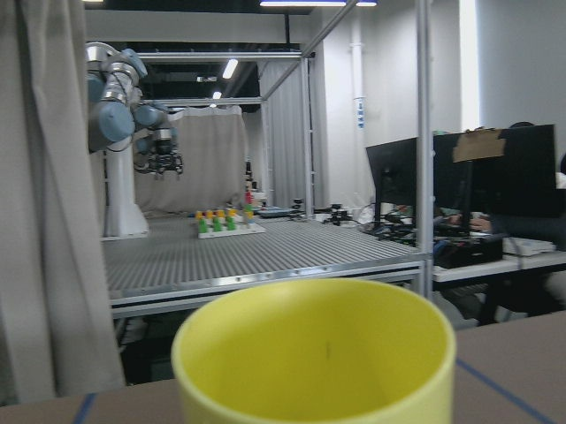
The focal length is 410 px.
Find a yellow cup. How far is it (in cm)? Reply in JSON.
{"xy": [345, 351], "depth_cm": 13.2}
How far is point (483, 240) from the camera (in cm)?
131.3
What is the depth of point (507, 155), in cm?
144.0
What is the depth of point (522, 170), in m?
1.409
